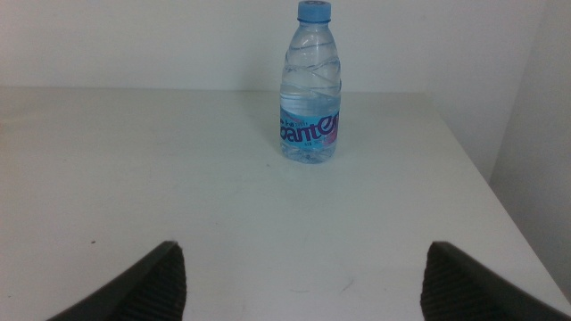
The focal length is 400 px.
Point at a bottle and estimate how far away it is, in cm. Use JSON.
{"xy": [310, 90], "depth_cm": 41.1}
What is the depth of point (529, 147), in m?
0.609
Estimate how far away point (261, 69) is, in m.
0.631
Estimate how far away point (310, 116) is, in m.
0.423
